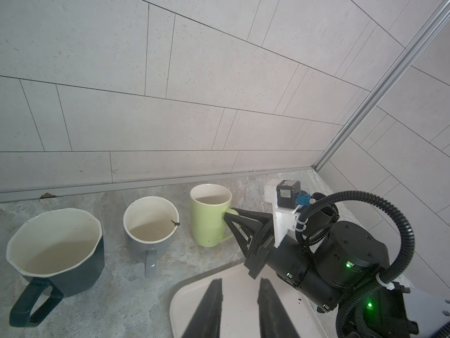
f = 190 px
Operator: Which appears later when sweeping across the photo from left to right, the dark teal mug at (58, 248) or the light green mug at (209, 216)?
Robot: the light green mug
Operator: If I drag the dark teal mug at (58, 248) straight away from the light green mug at (209, 216), which way does it move in the image, left or right?
Robot: left
